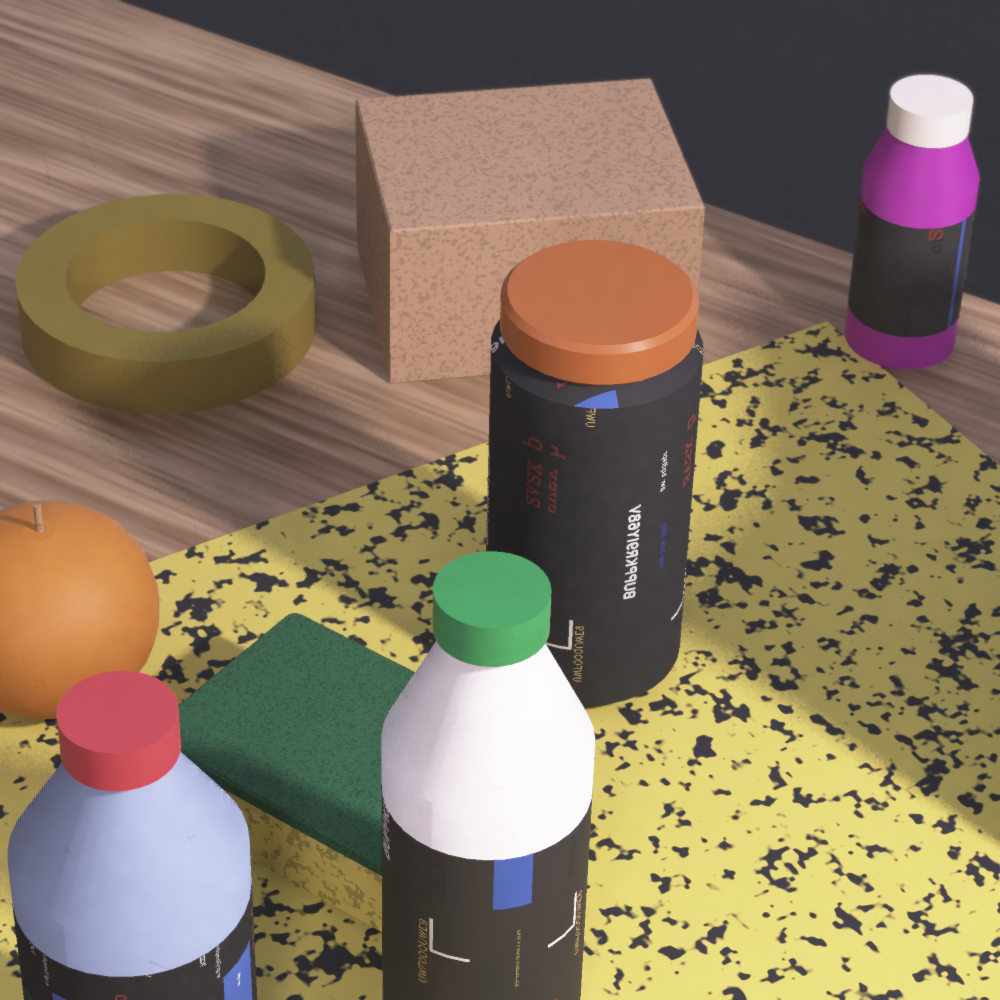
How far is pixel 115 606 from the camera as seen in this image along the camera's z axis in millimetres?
901

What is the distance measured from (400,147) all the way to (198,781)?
1.350 feet

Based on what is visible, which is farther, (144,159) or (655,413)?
(144,159)

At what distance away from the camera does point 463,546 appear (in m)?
1.007

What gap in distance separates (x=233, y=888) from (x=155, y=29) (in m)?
0.645

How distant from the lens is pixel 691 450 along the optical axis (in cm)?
89.6

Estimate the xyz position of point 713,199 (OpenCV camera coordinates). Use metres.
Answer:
(0.171, -0.241, 2.301)

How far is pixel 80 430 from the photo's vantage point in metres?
1.057

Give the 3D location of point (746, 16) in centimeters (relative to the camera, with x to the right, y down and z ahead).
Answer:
(21.8, -42.7, 253.6)

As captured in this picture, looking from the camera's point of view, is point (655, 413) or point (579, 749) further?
point (655, 413)

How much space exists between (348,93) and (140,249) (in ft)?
0.529

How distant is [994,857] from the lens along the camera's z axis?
0.894m

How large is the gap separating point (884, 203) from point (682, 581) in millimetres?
201

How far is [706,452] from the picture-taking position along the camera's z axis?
1.052m

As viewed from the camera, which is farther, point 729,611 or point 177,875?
point 729,611

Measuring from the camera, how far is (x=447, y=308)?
1.066 m

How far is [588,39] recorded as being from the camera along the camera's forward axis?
2.498 metres
